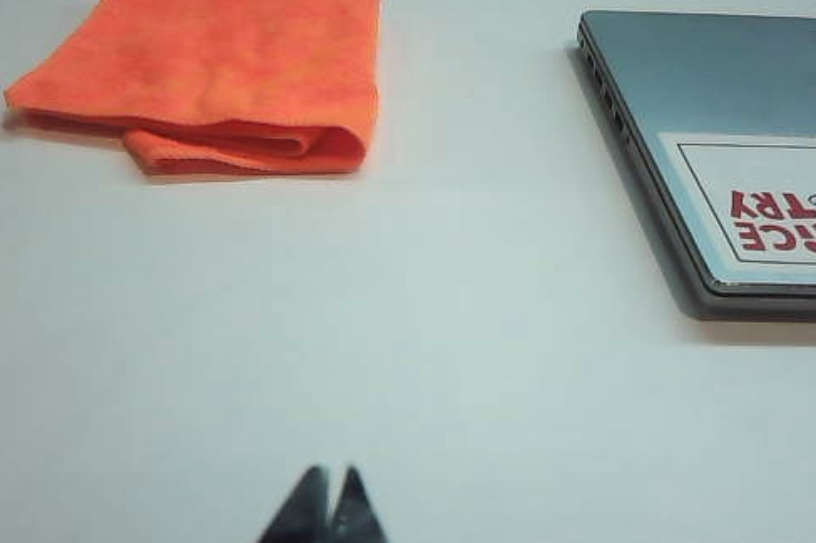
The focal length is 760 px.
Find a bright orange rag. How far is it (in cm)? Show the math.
Position in the image: (219, 71)
Endpoints: (54, 53), (374, 89)
Span in the image = √((374 − 54)² + (89 − 53)²) = 322 px
Physical span ≈ 16.2 cm
Distance = focal length × physical span / span in the image = 760 × 16.2 / 322 = 38.2 cm
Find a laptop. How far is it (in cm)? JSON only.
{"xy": [773, 132], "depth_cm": 35.3}
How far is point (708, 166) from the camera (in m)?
0.33
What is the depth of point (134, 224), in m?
0.31
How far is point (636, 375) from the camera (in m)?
0.26
